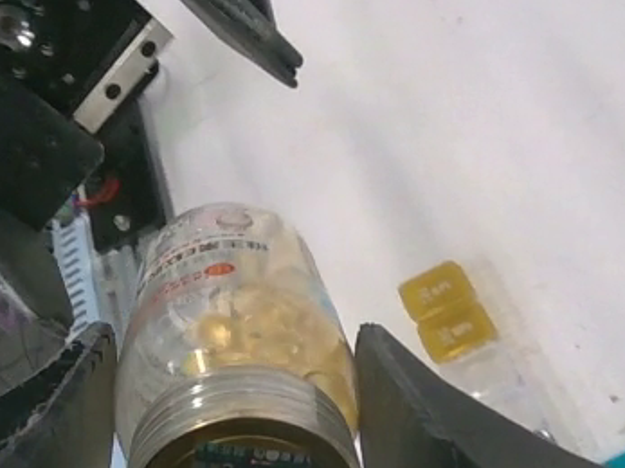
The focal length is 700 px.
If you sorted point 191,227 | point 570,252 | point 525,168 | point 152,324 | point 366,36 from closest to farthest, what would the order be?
point 152,324 → point 191,227 → point 570,252 → point 525,168 → point 366,36

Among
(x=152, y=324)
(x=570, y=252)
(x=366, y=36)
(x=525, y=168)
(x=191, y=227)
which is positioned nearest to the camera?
(x=152, y=324)

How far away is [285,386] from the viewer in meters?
0.114

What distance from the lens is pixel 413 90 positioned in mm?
546

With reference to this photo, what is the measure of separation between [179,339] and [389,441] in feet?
0.140

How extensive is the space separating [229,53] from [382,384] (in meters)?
0.566

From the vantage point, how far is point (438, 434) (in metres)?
0.088

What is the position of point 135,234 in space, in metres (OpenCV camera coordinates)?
(-0.149, 0.001, 0.582)

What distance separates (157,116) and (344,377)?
550 millimetres

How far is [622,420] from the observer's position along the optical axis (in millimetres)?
400

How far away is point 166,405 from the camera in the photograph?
111mm

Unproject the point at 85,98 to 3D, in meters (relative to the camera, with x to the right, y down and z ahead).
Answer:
(-0.082, -0.049, 0.247)

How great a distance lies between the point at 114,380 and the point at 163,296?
24mm

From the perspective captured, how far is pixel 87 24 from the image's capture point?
24.5 cm

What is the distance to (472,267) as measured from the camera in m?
0.470

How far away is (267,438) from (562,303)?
1.207 feet

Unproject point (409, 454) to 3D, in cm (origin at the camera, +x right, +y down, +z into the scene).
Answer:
(1.2, 2.9, 9.1)

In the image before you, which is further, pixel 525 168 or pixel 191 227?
pixel 525 168

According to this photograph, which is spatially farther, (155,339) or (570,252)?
(570,252)

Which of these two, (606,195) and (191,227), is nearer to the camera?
(191,227)

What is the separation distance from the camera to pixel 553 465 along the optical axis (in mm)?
78

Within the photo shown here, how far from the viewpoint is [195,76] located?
64.4cm

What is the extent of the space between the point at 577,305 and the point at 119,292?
0.347 m
